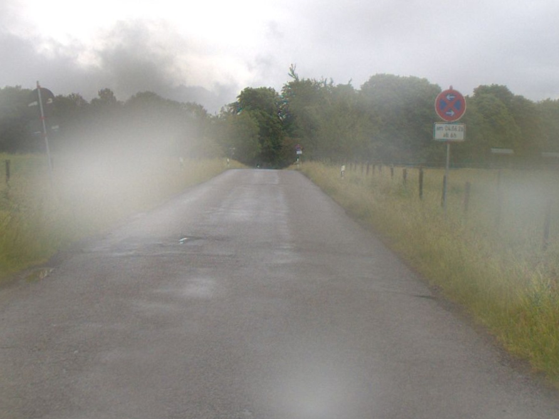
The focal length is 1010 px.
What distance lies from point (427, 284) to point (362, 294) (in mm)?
1826

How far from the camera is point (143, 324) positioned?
9.19m

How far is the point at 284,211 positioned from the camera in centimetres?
2430

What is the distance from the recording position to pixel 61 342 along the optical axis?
8.38 m

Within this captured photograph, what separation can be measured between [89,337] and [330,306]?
2.96 m

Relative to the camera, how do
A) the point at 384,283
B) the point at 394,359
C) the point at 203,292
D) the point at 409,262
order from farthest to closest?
the point at 409,262
the point at 384,283
the point at 203,292
the point at 394,359

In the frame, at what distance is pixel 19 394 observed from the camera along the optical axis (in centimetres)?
659

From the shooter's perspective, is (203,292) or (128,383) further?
(203,292)

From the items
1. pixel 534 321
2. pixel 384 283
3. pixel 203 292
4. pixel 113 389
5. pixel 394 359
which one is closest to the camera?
pixel 113 389

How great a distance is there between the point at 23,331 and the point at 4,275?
3688 mm

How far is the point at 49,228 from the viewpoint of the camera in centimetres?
1498

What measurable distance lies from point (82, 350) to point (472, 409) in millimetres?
3185

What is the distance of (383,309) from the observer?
35.0 feet

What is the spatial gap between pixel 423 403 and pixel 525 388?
1.02 metres

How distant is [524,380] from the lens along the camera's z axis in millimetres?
7411

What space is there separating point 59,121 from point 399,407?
52.3ft

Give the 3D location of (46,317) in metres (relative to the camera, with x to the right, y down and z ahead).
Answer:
(-2.17, 0.96, 9.59)

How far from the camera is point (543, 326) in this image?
365 inches

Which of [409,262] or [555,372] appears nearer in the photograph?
[555,372]

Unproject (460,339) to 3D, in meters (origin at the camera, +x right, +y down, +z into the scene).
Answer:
(1.59, 1.09, 8.92)

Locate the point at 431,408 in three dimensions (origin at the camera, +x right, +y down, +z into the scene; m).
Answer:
(0.96, 1.19, 6.42)

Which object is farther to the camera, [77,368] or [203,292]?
[203,292]

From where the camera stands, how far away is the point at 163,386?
6.71m
